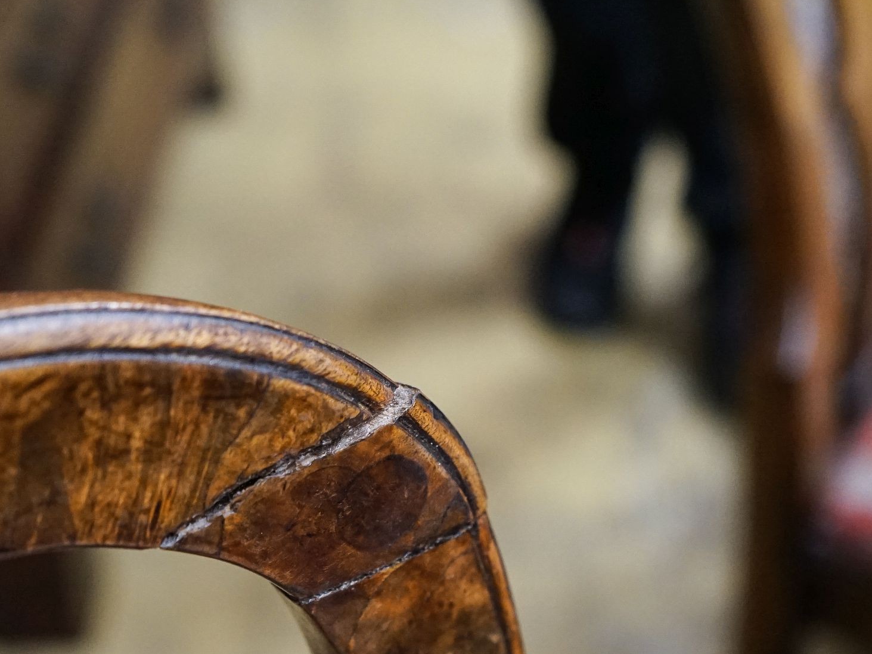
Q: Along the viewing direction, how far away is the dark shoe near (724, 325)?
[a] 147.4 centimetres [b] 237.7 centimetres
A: [b] 237.7 centimetres
